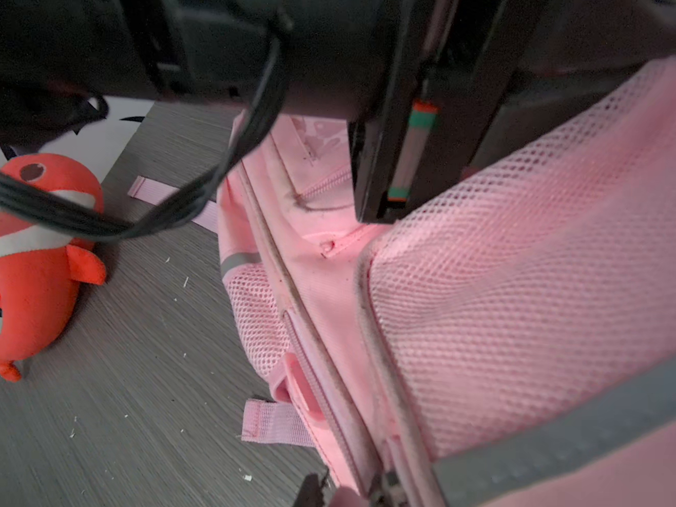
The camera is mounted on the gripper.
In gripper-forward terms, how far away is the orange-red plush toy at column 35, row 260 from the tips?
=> 24.0 cm
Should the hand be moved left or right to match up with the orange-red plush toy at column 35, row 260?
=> Left
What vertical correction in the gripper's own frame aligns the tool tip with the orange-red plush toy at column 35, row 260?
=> Down: 3.2 cm
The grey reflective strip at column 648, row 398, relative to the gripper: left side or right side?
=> Right
